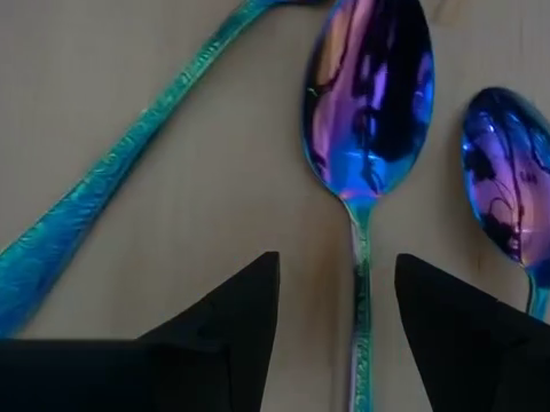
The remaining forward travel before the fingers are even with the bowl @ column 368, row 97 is 23 millimeters.
